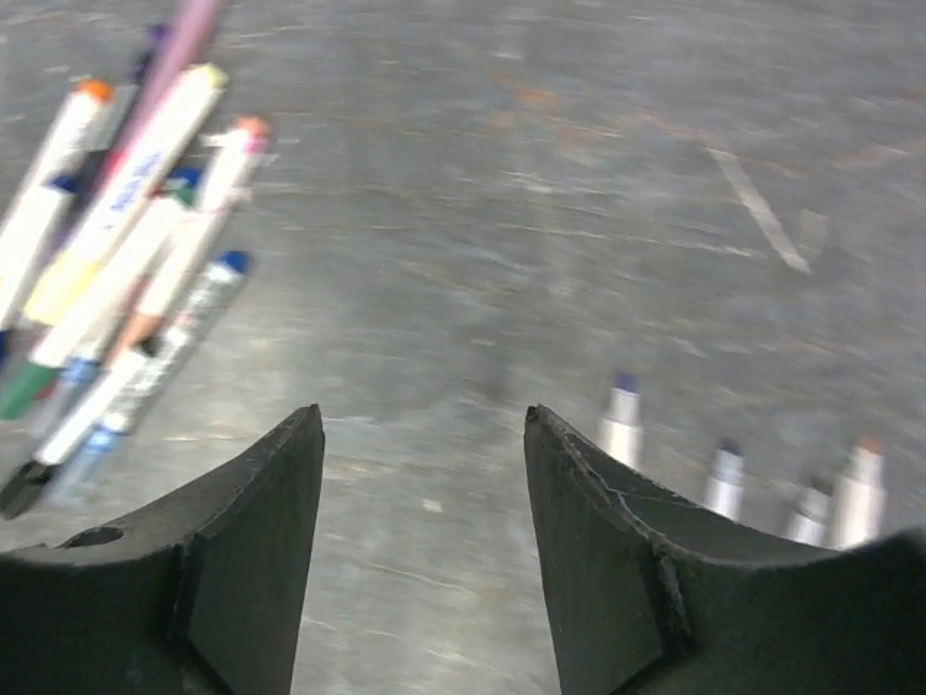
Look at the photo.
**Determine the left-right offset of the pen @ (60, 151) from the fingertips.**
It's 15.3 centimeters to the left.

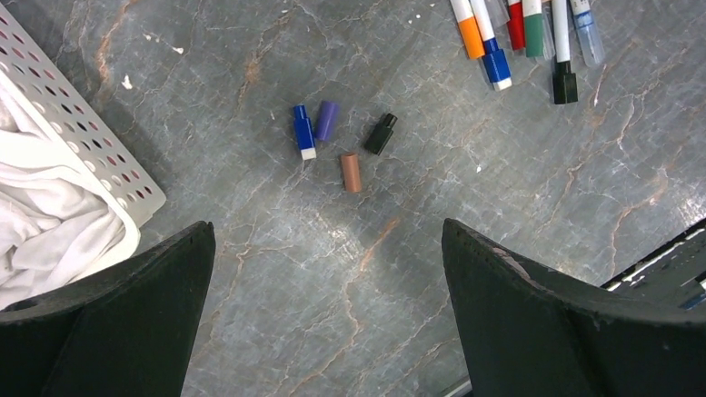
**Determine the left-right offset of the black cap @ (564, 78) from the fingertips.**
It's 18.6 centimeters to the right.

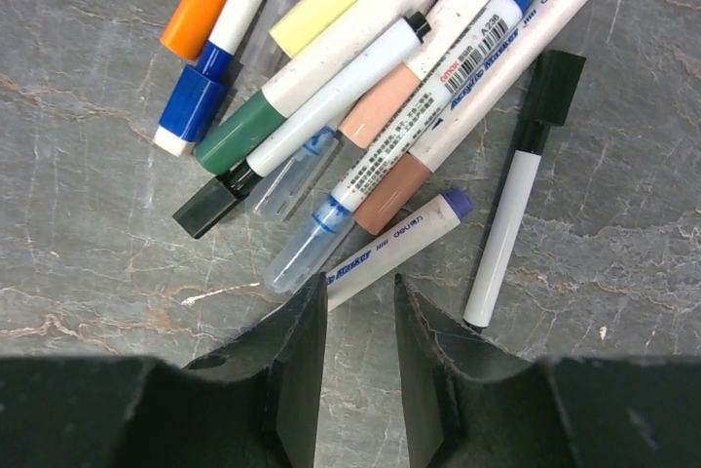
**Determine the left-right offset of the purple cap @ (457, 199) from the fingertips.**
It's 3.5 centimeters to the right.

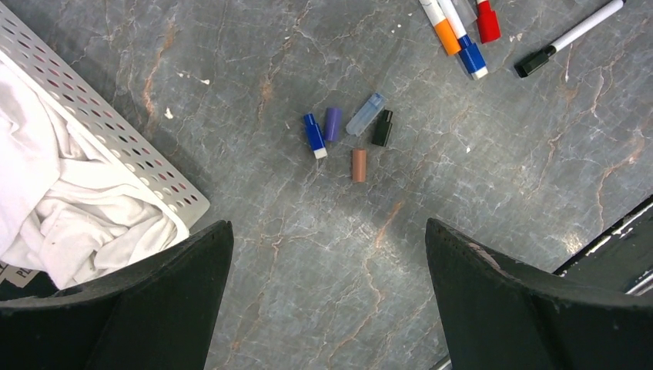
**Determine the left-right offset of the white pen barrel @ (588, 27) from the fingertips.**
It's 23.2 centimeters to the right.

